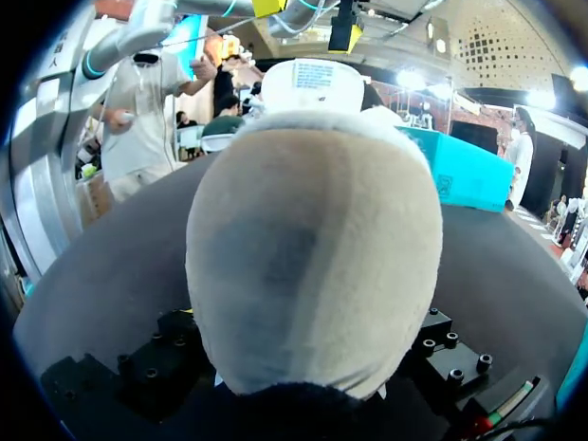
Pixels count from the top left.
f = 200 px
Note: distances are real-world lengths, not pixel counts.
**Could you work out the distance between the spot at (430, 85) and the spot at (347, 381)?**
It's about 5.94 meters.

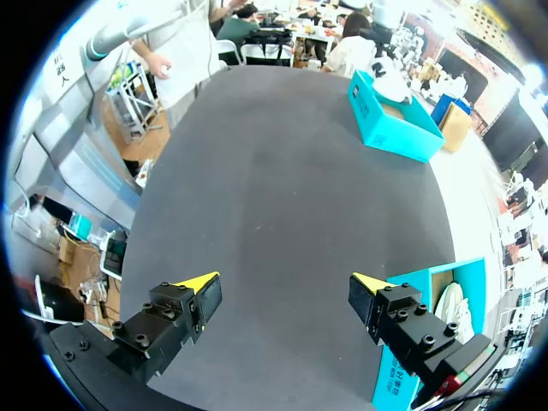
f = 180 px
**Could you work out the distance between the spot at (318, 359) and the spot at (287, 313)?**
It's about 0.13 meters.

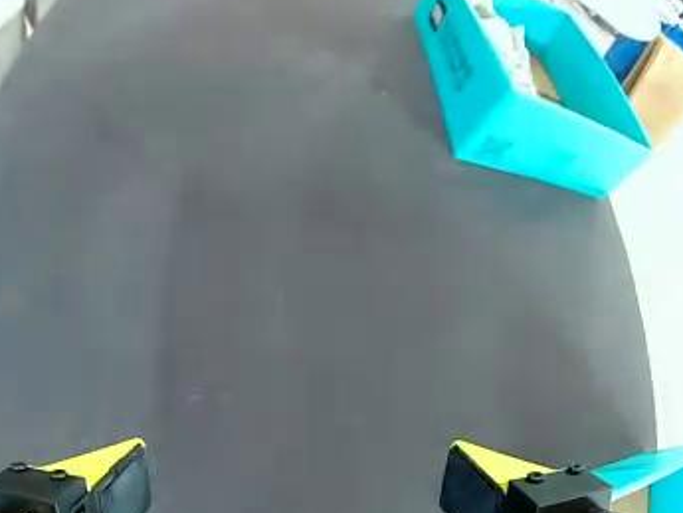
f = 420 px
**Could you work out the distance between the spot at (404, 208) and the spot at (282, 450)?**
It's about 0.29 meters.

